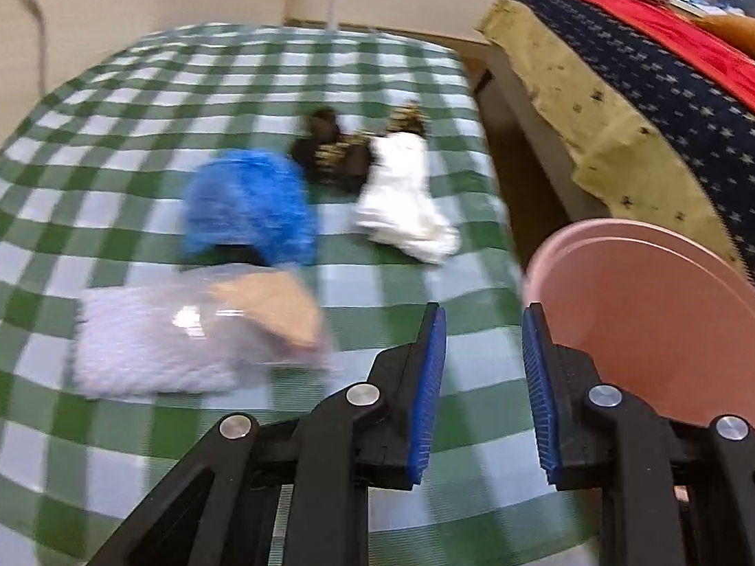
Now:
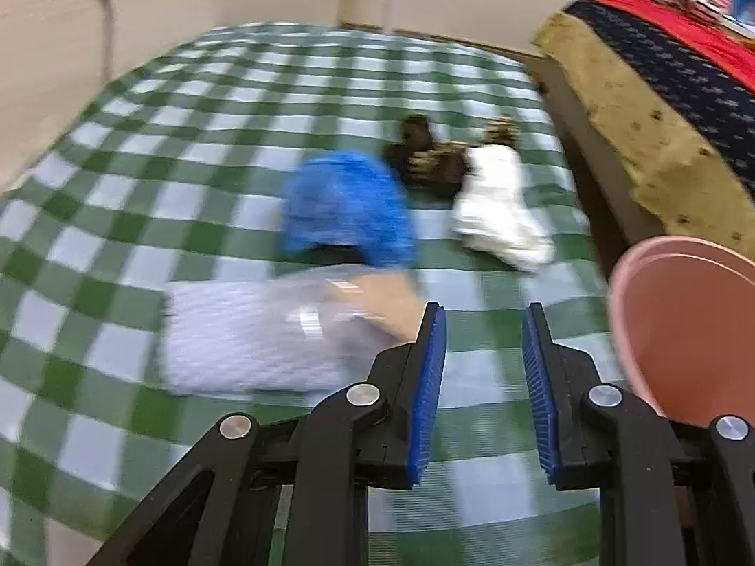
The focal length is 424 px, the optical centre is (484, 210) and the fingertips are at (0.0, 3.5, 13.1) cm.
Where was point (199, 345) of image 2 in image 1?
[107, 350]
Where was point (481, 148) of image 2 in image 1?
[387, 137]
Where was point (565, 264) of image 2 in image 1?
[473, 254]
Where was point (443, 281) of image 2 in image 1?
[343, 277]
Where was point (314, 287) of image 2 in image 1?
[193, 288]
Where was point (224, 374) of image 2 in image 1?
[127, 378]
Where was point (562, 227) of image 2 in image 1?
[474, 215]
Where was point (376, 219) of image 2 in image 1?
[271, 216]
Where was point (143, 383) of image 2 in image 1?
[61, 389]
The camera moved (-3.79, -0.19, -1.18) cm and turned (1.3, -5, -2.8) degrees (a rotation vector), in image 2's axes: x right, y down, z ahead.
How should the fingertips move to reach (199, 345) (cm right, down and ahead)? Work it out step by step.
Same point in image 1: (107, 350)
Lens distortion: too large to triangulate
Estimated depth ≈ 15.5 cm
Right of the camera ≈ -13.1 cm
Down from the camera ≈ 6.2 cm
Offset = (right, down, depth) - fingertips = (-13.1, 6.2, 15.5) - (0.0, 3.5, 13.1) = (-13.1, 2.7, 2.4) cm
Would the fingertips close on that exact spot? no
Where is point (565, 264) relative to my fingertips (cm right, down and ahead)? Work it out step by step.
Same point in image 1: (473, 254)
Lens distortion: small
Without the rotation = (473, 254) rotated by (-1.3, 5, 2.8) degrees = (508, 264)
Disparity in x = 508 - 565 = -57 px
Pixels from centre = 508 - 484 = 24 px
Depth = (focal length · move right - pixels from centre · move ahead) / disparity = (424 · (-3.79) - 24 · (-1.18)) / (-57) = (-1606.96 - (-28.32)) / (-57) = -1578.64 / (-57) = 27.7 cm
Right of the camera = (x - centre x) · depth / focal length = (565 - 484) · 27.7 / 424 = 5.3 cm
Down from the camera = (y - centre y) · depth / focal length = (264 - 210) · 27.7 / 424 = 3.5 cm
Offset = (right, down, depth) - fingertips = (5.3, 3.5, 27.7) - (0.0, 3.5, 13.1) = (5.3, 0.0, 14.6) cm
Would the fingertips close on that exact spot? no
